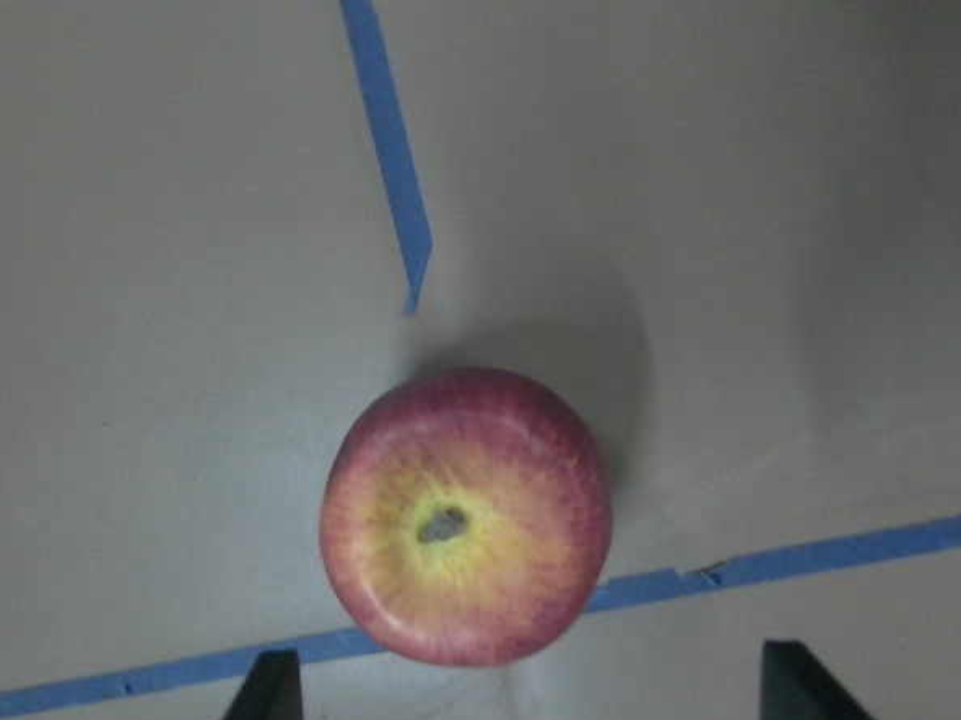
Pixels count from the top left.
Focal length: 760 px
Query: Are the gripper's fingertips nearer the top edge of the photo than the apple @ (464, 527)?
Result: No.
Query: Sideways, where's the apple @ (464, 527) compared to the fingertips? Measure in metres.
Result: My estimate is 0.013 m to the left.
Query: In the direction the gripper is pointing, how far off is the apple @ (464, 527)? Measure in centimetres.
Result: 0.8 cm.
